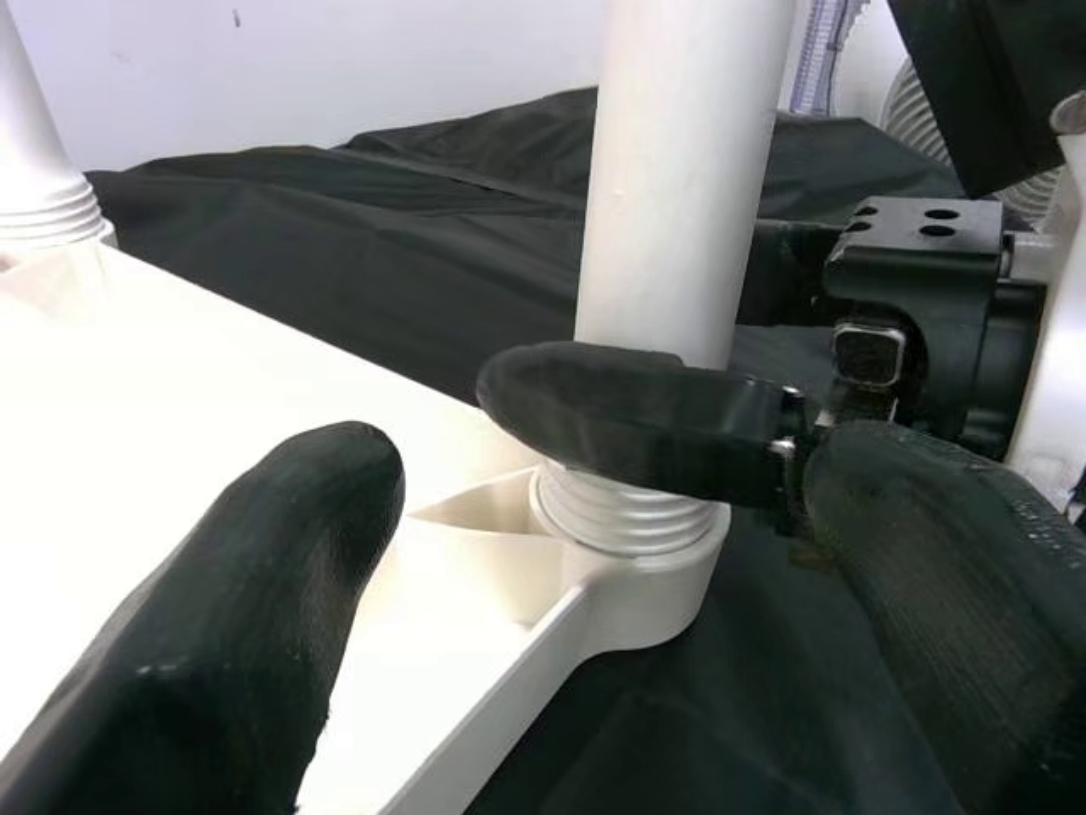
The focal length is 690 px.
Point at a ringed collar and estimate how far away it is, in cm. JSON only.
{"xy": [621, 520], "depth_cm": 17.7}
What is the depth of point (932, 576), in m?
0.071
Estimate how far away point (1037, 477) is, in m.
0.113
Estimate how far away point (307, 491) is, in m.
0.072
